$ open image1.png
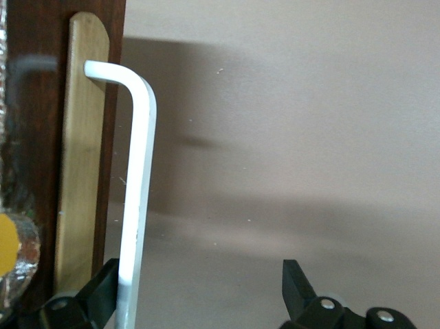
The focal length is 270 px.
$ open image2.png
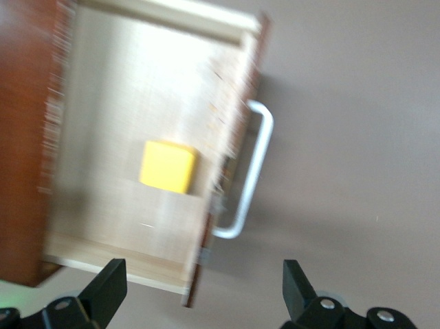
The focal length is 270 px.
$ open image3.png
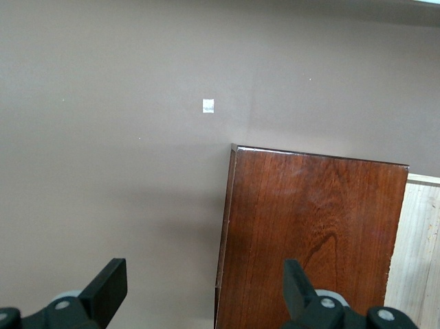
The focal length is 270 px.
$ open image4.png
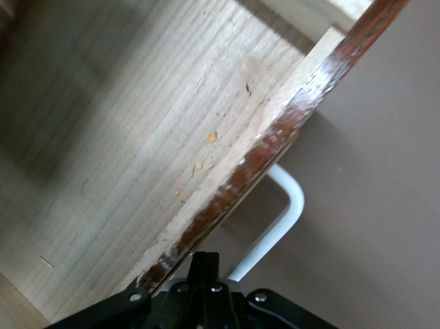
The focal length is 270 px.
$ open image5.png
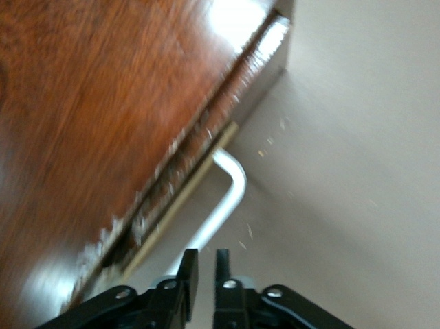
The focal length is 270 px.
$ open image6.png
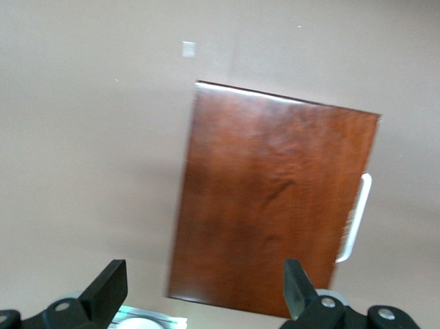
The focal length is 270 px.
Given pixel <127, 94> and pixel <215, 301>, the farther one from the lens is pixel <127, 94>.
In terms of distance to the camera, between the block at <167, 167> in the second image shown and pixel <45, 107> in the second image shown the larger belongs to the block at <167, 167> in the second image shown.
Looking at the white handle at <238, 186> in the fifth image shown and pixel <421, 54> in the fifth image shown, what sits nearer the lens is the white handle at <238, 186> in the fifth image shown.
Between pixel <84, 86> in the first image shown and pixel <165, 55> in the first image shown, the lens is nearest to pixel <84, 86> in the first image shown.
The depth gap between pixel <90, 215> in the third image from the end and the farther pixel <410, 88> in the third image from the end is 5.1 cm.
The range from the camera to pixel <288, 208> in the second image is 46.5 cm.
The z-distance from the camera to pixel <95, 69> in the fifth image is 12.8 cm.
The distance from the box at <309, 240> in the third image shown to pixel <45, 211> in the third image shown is 56.6 cm.
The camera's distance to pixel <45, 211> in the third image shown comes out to 59.7 cm.
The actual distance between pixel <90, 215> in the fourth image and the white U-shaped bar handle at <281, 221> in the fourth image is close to 14.5 cm.
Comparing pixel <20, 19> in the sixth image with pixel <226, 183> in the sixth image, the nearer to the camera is pixel <226, 183> in the sixth image.
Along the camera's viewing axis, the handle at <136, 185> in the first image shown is 12.2 cm out.
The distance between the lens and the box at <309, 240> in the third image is 39.8 cm.
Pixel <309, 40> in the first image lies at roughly 24.4 cm from the camera.
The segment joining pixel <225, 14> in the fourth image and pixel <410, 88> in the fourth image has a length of 20.7 cm.
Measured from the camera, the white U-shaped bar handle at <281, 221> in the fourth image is 18.5 cm away.
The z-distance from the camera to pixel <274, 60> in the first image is 25.0 cm.
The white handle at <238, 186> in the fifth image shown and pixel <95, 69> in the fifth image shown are 10.8 cm apart.
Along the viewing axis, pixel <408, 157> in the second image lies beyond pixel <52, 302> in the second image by 32.6 cm.
